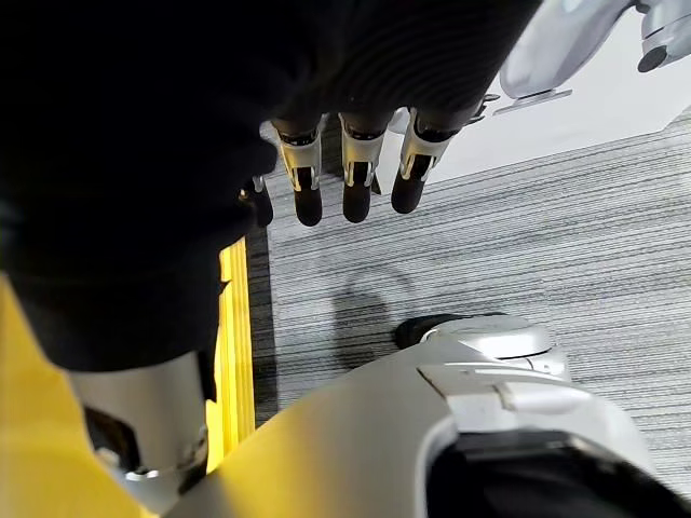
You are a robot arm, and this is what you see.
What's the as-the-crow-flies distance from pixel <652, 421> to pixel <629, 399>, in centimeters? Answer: 3.8 cm or so.
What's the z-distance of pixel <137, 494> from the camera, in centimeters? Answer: The camera is 6.5 cm from pixel <137, 494>.
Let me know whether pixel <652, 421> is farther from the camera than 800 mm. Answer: No.
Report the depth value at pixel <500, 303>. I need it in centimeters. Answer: 50.1 cm from the camera.
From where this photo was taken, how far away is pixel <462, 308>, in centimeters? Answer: About 51.9 cm from the camera.
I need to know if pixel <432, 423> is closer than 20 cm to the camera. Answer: Yes.
